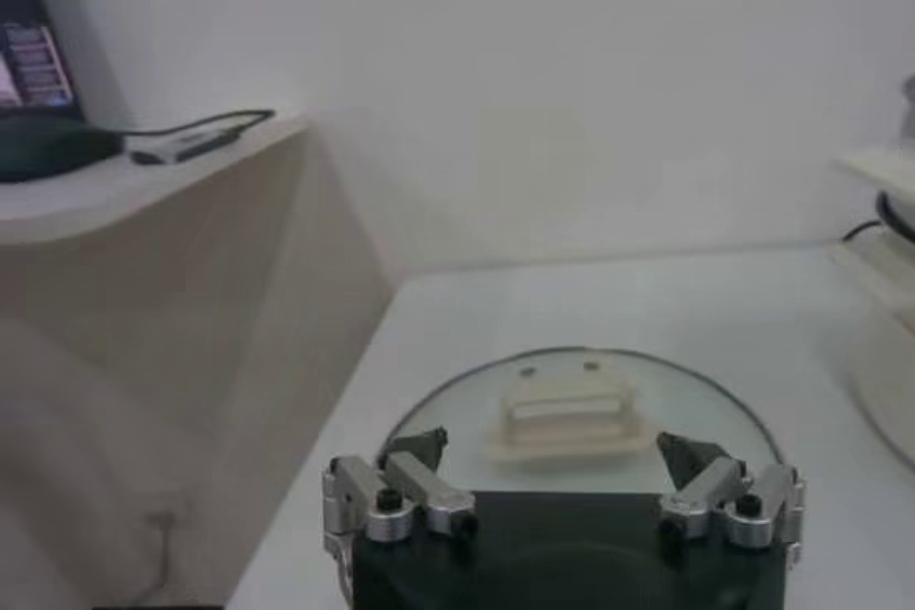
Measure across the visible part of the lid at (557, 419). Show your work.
Physical size: about 27.3 cm
Edge pixels: (407, 417), (761, 423)
Apparent size = sqrt((761 - 407)^2 + (423 - 417)^2) = 354 px
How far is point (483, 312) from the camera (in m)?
0.584
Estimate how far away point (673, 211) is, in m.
0.641
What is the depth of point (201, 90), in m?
0.608
